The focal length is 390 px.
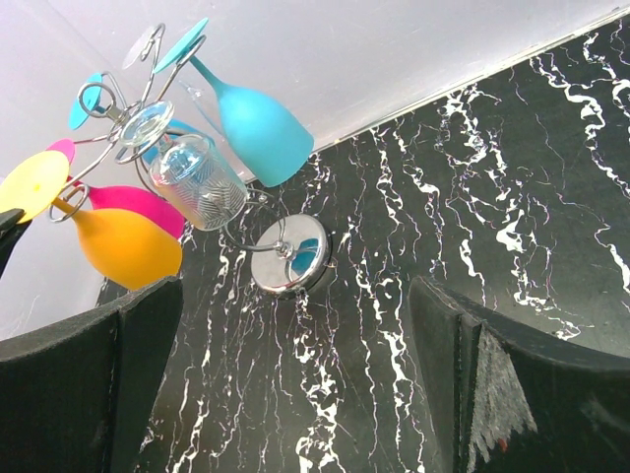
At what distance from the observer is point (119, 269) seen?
393 mm

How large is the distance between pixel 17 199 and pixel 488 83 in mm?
623

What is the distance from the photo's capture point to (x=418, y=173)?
582 millimetres

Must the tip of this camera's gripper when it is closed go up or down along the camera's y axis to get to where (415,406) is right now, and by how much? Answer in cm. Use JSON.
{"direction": "down", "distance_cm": 16.7}

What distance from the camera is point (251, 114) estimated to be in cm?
39.8

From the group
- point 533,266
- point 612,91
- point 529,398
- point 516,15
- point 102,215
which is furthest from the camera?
point 516,15

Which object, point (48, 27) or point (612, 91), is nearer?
point (612, 91)

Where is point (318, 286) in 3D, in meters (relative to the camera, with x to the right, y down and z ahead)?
(0.004, 0.068, 0.577)

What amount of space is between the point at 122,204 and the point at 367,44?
0.431 metres

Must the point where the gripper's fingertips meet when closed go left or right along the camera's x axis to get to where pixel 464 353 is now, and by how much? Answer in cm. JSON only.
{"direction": "right", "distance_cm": 4.6}

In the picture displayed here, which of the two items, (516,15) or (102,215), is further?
(516,15)

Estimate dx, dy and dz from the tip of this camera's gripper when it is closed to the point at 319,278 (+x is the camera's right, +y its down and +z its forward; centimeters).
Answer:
(1.4, 4.1, 43.5)

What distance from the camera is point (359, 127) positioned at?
0.701 m

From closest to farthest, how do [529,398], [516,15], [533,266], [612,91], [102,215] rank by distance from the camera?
[529,398] < [102,215] < [533,266] < [612,91] < [516,15]

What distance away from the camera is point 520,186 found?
48.7 centimetres

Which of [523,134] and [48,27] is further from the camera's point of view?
[48,27]

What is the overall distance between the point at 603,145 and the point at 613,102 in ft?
0.213

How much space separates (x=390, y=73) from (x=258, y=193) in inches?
12.82

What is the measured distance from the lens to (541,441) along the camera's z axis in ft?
0.229

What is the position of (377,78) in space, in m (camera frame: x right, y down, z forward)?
(0.104, -0.271, 0.646)

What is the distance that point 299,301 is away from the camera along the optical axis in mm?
582

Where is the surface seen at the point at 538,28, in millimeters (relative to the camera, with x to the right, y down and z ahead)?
(335, -318, 575)

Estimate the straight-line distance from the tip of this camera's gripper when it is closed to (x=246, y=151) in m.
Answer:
0.290

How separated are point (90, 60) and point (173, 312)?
660 millimetres

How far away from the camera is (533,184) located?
1.569ft

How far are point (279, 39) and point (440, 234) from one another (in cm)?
38.4

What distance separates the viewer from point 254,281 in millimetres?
651
